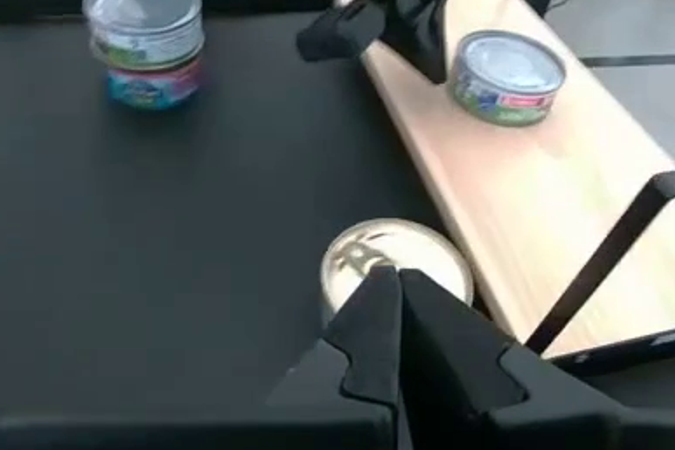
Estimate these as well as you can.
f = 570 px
true width of the can at (506, 74) (centimetres)	7.8
